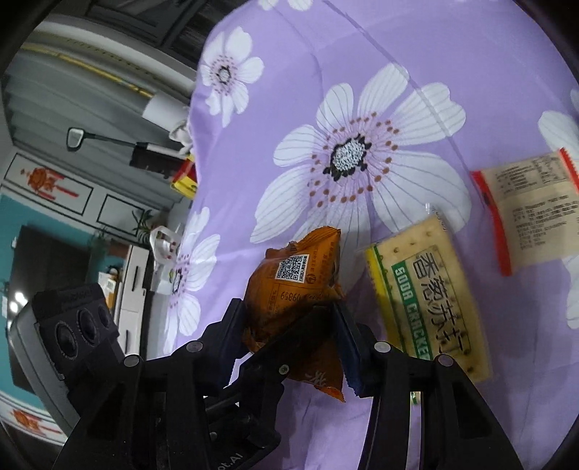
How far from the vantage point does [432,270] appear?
100 mm

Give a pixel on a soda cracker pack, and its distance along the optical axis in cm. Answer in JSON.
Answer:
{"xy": [427, 297], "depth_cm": 9.8}

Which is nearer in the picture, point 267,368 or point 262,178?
point 267,368

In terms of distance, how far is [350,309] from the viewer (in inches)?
5.63

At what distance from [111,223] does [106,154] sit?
695 millimetres

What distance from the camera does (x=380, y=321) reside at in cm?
12.5

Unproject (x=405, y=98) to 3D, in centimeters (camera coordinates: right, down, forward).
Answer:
(11.1, -14.1, 15.4)

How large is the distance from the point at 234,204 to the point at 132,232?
6.704 feet

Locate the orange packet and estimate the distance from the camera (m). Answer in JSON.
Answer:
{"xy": [297, 286], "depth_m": 0.101}

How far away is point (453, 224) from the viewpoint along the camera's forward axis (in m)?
0.110

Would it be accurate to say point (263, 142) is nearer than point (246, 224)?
No

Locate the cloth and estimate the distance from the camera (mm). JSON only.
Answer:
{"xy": [398, 72], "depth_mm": 165}

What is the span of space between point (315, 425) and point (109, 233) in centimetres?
225.3

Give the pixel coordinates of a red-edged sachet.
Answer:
[532, 213]

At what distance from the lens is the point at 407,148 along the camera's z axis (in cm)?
14.6

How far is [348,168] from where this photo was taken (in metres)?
0.182

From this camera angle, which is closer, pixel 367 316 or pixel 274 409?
pixel 274 409

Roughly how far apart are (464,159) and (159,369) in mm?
205

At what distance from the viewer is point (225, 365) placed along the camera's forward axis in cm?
7.5

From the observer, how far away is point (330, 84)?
0.236m

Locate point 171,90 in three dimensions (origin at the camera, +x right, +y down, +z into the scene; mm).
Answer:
(-610, -825, 838)
